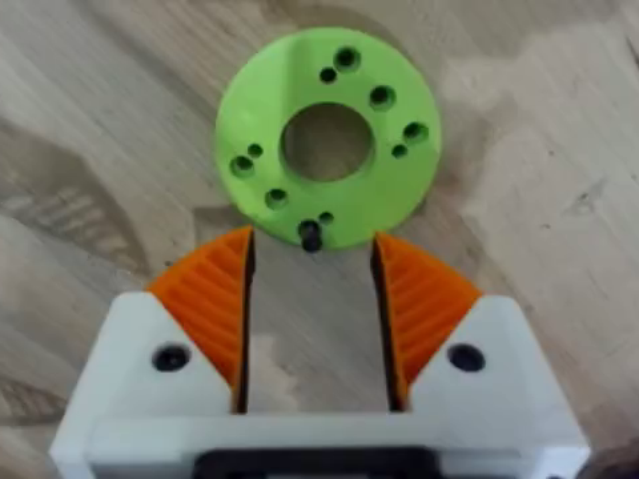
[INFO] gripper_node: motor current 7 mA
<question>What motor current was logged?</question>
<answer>The logged motor current was 7 mA.</answer>
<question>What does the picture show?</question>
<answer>A gripper with orange fingers is above a green ring with several holes, one holding a black screw, on a wooden surface.</answer>
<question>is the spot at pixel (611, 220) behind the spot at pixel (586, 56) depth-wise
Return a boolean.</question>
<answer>true</answer>
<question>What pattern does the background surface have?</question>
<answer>It has a wood grain pattern with darker brown patches.</answer>
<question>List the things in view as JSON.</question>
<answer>["green ring with holes", "black screw", "orange and white gripper", "wooden surface"]</answer>
